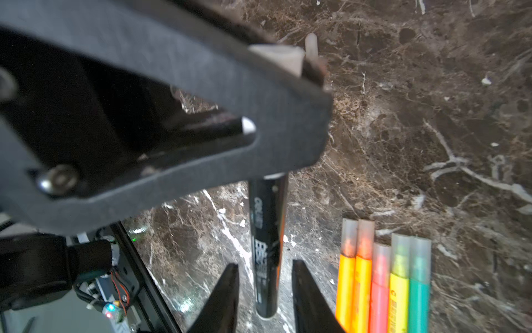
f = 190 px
[request] If I wanted my jaws lined up with the bare red pen, how far would I slide sideways?
a. 115 millimeters left b. 115 millimeters right
[reply] b
[request] Report the depth value at the cap at (420, 244).
a. 25 millimeters b. 173 millimeters c. 91 millimeters d. 48 millimeters
[reply] b
[request] How far must I translate sideways so my jaws align with the cap at (420, 244)?
a. 144 millimeters left b. 144 millimeters right
[reply] b
